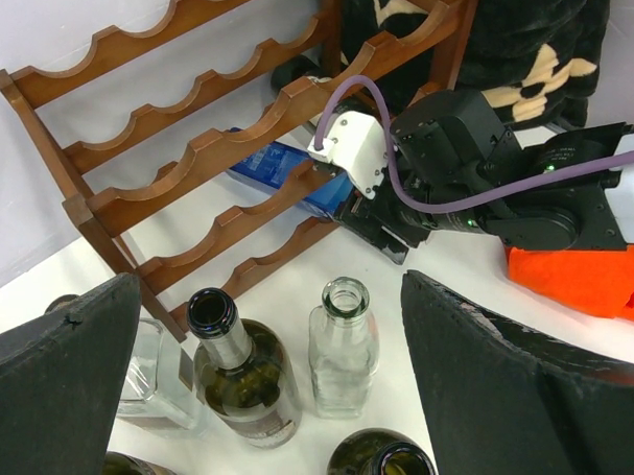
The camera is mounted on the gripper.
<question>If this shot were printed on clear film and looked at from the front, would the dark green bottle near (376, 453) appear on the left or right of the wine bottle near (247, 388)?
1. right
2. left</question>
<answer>1. right</answer>
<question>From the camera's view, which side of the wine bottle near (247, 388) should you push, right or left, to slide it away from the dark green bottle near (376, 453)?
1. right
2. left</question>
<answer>1. right</answer>
